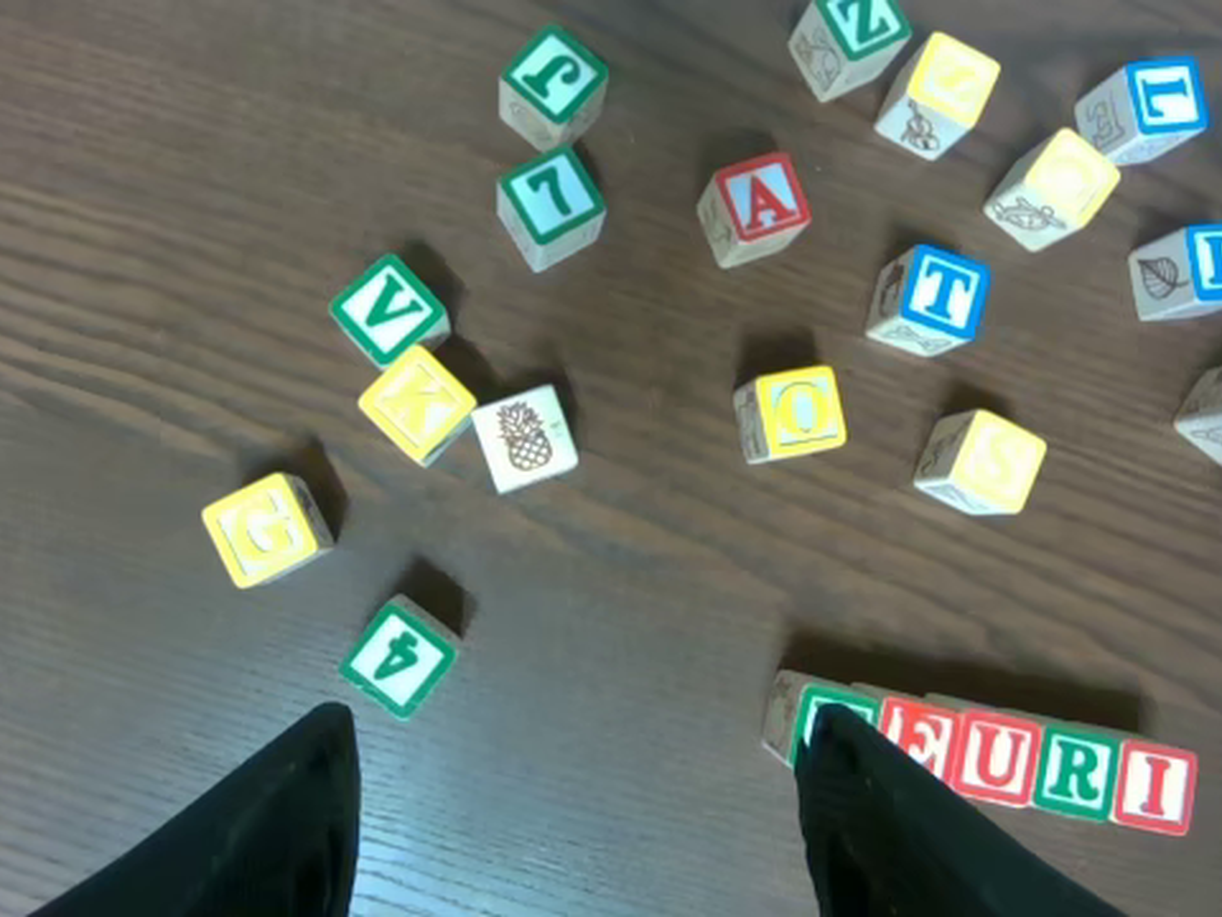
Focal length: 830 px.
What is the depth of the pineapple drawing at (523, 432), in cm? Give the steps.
True size ≈ 2.4 cm
Edge pixels: (514, 405), (536, 471)
Size in the image = sqrt((536 - 514)^2 + (471 - 405)^2) = 70 px
Distance = focal length * true size / size in the image = 830 * 2.4 / 70 = 28.5 cm
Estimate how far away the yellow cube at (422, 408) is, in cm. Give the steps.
True size ≈ 3.3 cm
Edge pixels: (385, 371), (451, 437)
Size in the image = sqrt((451 - 385)^2 + (437 - 371)^2) = 93 px
Distance = focal length * true size / size in the image = 830 * 3.3 / 93 = 29.5 cm
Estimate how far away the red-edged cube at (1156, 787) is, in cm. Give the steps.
True size ≈ 2.9 cm
Edge pixels: (1150, 829), (1162, 748)
Size in the image = sqrt((1162 - 1150)^2 + (829 - 748)^2) = 82 px
Distance = focal length * true size / size in the image = 830 * 2.9 / 82 = 29.4 cm
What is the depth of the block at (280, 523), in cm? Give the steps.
True size ≈ 3.4 cm
Edge pixels: (219, 554), (314, 506)
Size in the image = sqrt((314 - 219)^2 + (554 - 506)^2) = 106 px
Distance = focal length * true size / size in the image = 830 * 3.4 / 106 = 26.6 cm
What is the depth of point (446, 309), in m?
0.320
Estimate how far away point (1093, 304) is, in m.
0.343
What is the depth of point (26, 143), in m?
0.312
